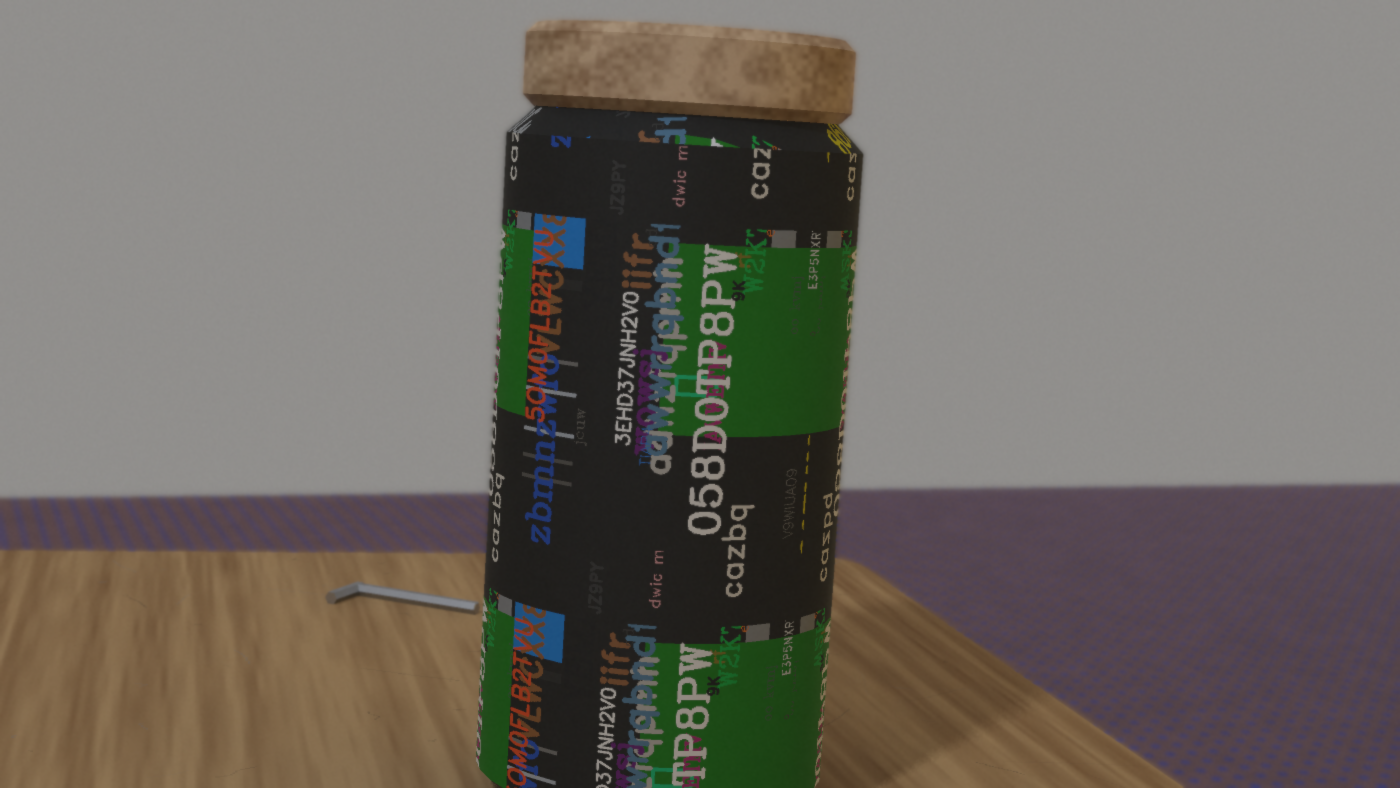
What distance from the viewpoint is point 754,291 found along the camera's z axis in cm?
34.3

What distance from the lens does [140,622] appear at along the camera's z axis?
0.486 m

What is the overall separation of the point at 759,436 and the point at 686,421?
0.014m

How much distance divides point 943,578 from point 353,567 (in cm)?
382.4

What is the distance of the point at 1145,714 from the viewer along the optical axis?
3.365 metres

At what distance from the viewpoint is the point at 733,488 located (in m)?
0.347

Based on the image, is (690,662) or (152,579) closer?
(690,662)

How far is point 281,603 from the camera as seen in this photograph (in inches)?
20.21

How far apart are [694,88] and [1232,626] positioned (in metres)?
3.884

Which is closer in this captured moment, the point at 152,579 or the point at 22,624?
the point at 22,624

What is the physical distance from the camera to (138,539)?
4.214 m

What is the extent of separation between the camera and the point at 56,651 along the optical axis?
1.499 ft

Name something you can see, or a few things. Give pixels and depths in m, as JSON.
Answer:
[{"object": "jar", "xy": [668, 407], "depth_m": 0.343}]

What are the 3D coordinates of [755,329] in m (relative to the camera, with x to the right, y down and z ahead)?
(0.009, -0.011, 0.345)

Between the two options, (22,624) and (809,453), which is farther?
(22,624)

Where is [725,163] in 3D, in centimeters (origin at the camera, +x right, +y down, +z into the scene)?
(0.4, -3.9, 33.8)

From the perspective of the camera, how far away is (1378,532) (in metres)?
5.177
